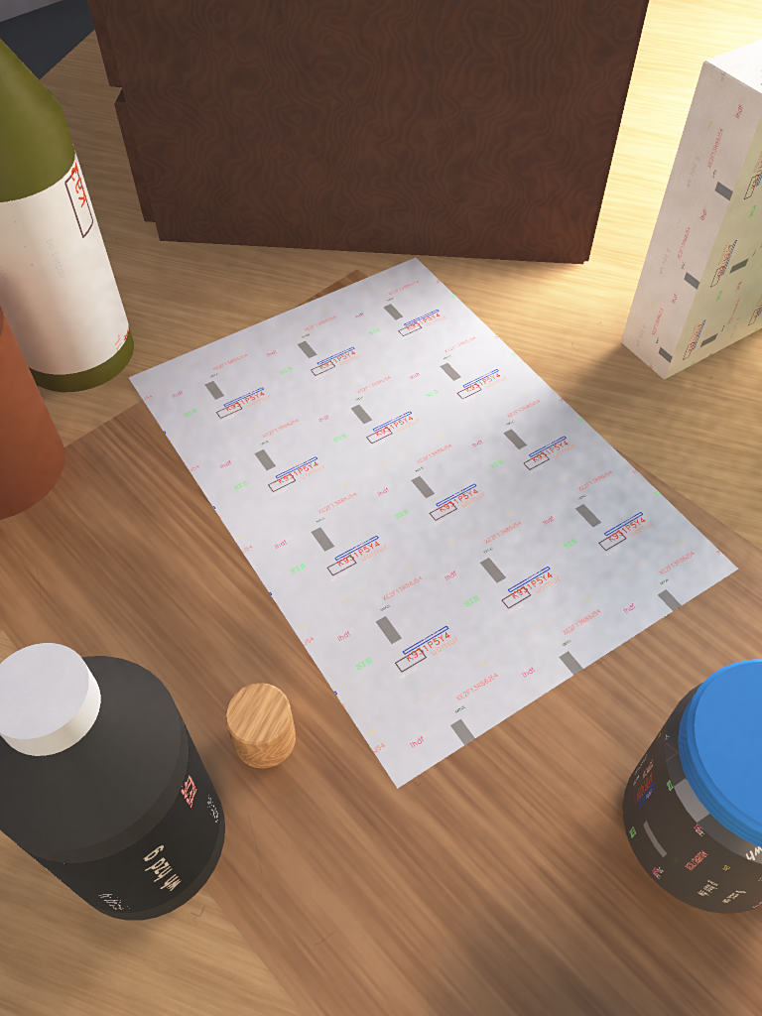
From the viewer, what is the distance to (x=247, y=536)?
18.34 inches

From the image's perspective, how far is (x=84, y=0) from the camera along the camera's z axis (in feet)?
7.864

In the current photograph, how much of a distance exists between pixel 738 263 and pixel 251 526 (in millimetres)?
301

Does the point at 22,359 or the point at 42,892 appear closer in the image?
the point at 42,892

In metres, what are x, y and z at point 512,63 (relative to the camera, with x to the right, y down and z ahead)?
(0.073, -0.248, 0.492)

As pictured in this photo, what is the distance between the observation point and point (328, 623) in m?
0.435

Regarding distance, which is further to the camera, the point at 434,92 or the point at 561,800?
the point at 434,92

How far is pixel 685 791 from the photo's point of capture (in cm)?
30.8

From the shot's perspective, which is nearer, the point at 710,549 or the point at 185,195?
the point at 710,549

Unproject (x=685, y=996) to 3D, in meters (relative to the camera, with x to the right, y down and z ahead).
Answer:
(0.117, 0.188, 0.340)

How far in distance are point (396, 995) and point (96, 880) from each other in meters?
0.125

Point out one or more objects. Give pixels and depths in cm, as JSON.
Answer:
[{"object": "bottle", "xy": [105, 782], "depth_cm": 27.0}]

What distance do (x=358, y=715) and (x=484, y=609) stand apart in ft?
0.274

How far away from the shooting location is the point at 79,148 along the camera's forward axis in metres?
0.679

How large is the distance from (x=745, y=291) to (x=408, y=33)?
0.239m

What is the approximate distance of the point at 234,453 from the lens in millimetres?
499

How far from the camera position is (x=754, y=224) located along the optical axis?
462 mm

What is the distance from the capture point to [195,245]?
60.9cm
